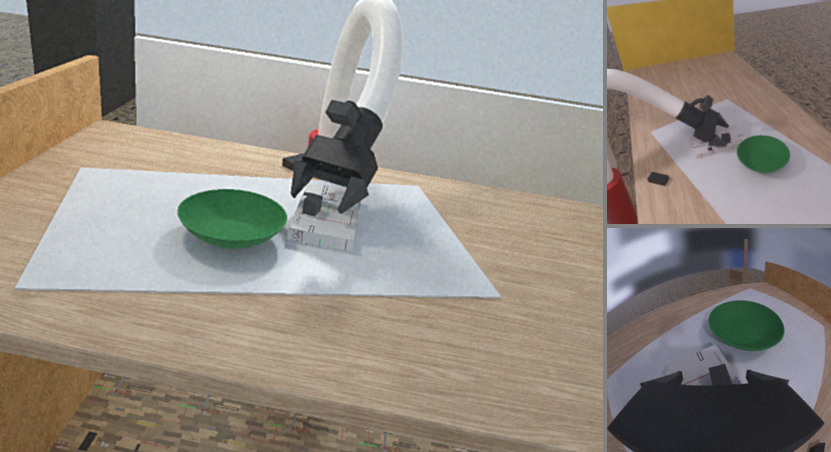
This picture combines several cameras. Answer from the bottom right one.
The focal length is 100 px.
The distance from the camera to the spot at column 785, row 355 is 17.5 cm.
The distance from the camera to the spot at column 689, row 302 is 33.5 cm.
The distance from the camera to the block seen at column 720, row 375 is 11.3 cm.
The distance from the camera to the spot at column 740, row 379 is 15.2 cm.
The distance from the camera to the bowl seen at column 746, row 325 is 23.0 cm.
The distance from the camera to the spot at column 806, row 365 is 15.3 cm.
